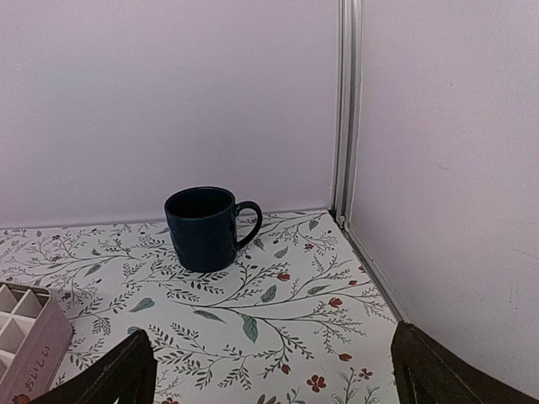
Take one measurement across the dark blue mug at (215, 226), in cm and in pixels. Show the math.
Physical span ≈ 11.2 cm
Edge pixels: (206, 186), (226, 267)
Span in pixels = √((226 − 206)² + (267 − 186)²) = 83 px
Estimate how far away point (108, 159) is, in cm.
45.1
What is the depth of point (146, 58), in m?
0.394
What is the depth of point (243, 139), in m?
0.476
